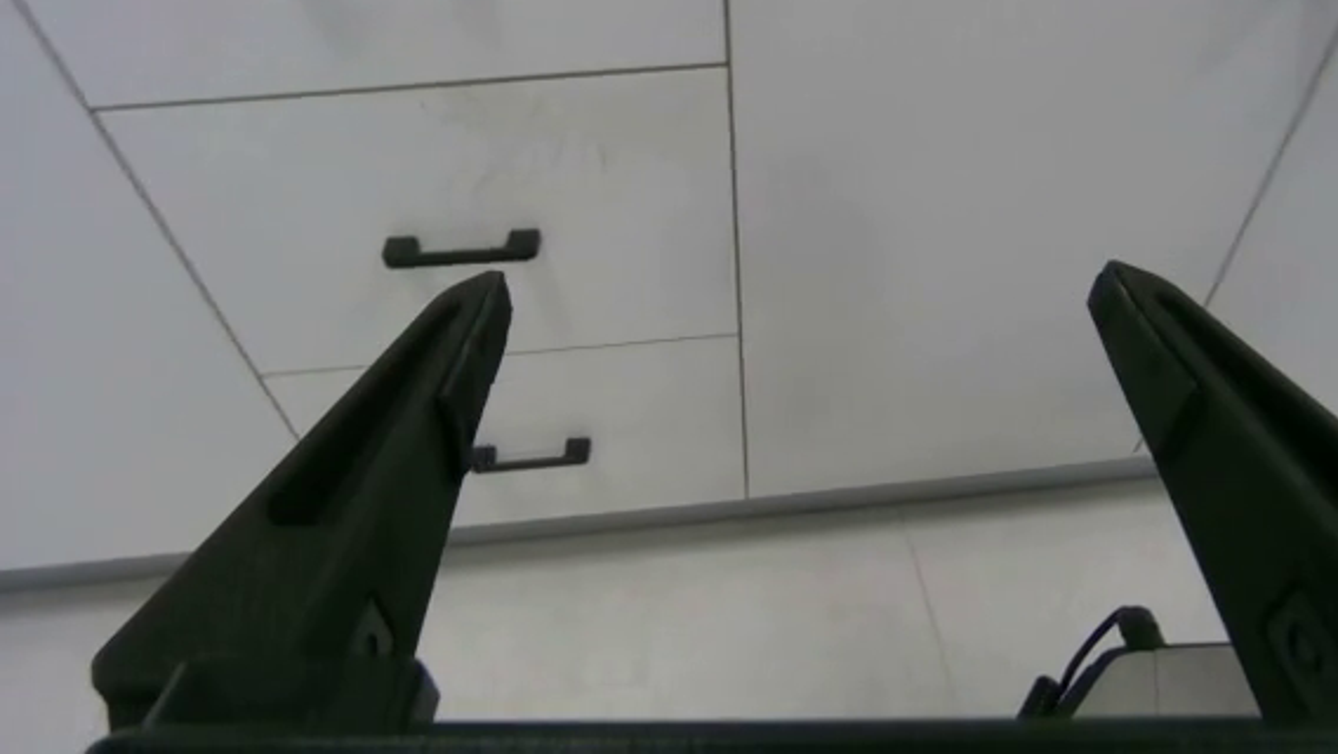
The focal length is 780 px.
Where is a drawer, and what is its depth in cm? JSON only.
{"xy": [286, 180], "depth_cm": 48.9}
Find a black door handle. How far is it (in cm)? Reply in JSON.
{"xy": [406, 255], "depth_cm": 51.3}
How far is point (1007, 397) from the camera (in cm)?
69.9
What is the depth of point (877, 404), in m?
0.684
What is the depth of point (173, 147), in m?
0.467
